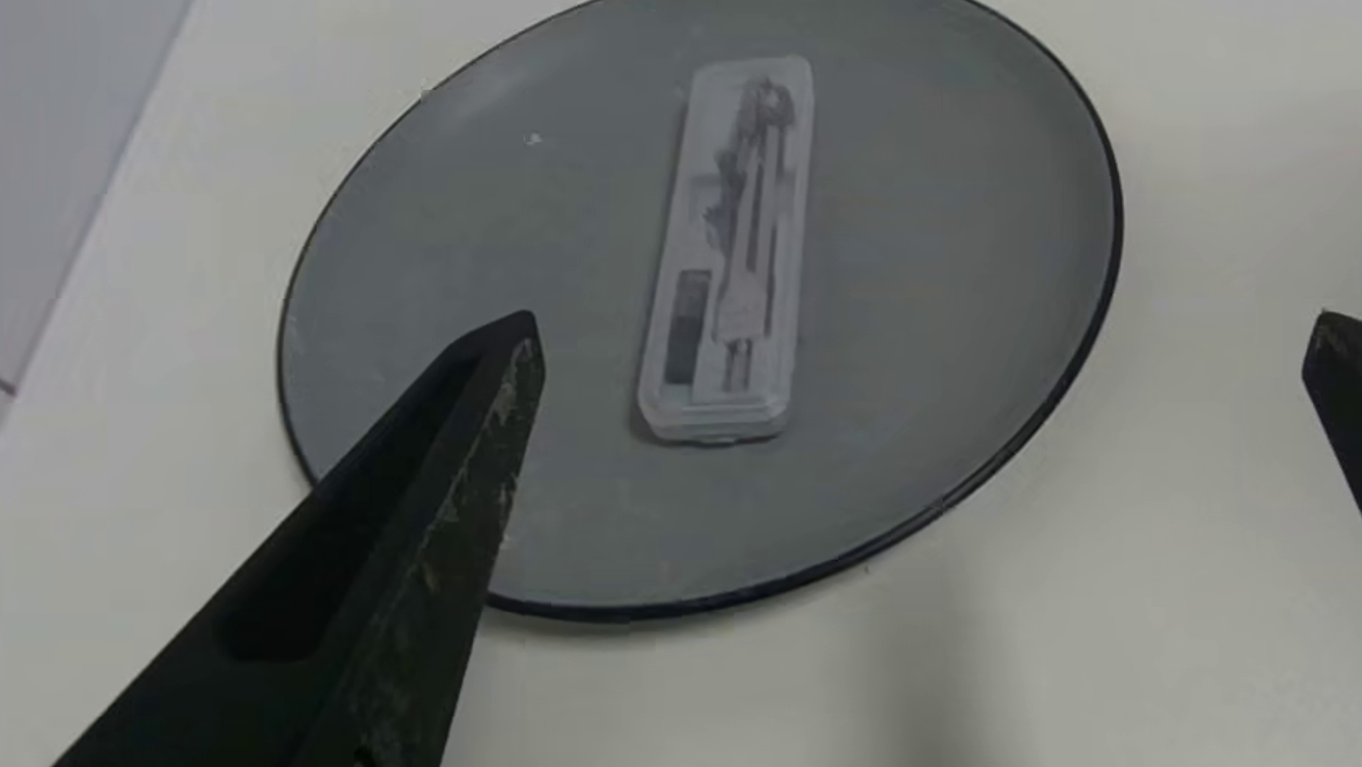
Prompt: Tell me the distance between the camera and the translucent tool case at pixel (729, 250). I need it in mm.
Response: 288mm

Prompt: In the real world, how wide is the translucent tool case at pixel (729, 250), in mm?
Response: 38mm

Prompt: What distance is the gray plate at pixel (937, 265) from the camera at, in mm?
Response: 274mm

